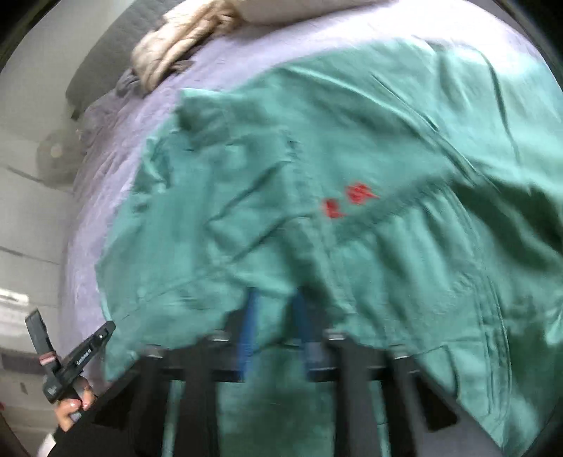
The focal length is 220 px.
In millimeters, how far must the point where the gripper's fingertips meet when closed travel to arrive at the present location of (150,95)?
577

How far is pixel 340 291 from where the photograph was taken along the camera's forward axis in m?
0.108

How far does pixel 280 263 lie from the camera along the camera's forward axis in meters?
0.126

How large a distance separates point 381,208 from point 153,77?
24.87 inches

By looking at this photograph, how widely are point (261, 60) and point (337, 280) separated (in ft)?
1.084

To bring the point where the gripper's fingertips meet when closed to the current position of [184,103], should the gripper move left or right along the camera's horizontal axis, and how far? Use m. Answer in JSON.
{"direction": "left", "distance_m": 0.095}

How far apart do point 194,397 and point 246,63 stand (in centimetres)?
39.7

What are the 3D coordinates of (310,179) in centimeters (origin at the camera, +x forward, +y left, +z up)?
(12.7, -2.0, 3.5)

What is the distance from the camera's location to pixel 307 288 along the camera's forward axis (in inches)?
4.58

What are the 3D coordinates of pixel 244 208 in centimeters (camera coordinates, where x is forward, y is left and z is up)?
(14.5, 2.3, 1.9)

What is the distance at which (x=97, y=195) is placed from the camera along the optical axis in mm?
339

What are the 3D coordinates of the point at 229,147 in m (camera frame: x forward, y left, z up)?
(0.165, 0.039, 0.075)

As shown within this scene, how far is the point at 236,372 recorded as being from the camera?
0.204 ft

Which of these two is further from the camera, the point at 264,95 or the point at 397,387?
the point at 264,95

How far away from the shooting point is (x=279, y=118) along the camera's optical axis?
14.6 cm

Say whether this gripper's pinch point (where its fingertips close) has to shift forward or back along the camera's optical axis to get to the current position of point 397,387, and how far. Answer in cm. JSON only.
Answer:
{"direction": "back", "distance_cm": 8.0}

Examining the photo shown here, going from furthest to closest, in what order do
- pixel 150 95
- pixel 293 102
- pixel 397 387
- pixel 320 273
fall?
pixel 150 95
pixel 293 102
pixel 320 273
pixel 397 387

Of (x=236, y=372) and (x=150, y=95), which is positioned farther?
(x=150, y=95)

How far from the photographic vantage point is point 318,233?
11.7cm

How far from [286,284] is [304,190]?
0.186ft

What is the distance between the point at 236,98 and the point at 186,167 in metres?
0.081

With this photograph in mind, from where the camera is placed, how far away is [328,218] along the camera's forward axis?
0.390 ft

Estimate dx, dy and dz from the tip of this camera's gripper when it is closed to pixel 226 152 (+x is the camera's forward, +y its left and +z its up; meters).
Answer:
(0.037, 0.043, 0.106)

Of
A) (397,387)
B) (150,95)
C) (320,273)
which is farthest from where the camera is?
(150,95)

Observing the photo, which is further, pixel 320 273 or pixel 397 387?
pixel 320 273

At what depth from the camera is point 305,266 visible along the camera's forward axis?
11.7 cm

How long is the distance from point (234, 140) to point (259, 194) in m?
0.061
